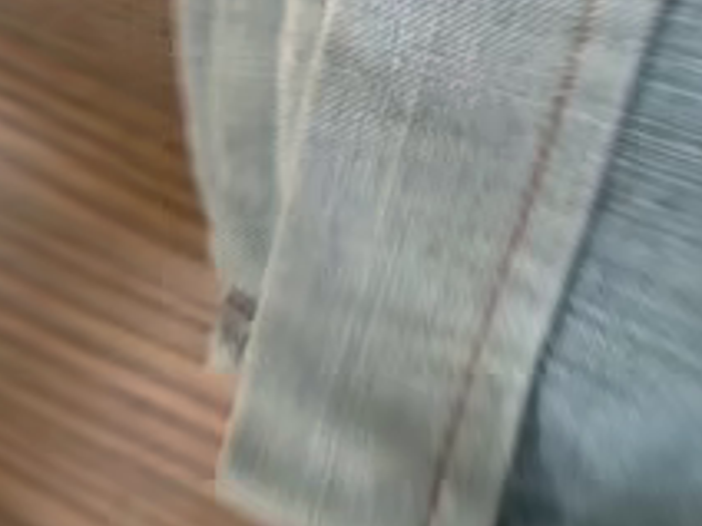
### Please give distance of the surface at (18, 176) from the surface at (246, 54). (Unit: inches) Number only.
2.2

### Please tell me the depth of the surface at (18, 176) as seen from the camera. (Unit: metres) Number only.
0.199

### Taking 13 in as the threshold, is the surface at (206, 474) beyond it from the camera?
no

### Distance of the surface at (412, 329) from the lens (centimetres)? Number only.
17.6

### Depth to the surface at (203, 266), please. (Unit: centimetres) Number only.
19.2

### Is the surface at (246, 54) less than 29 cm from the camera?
yes

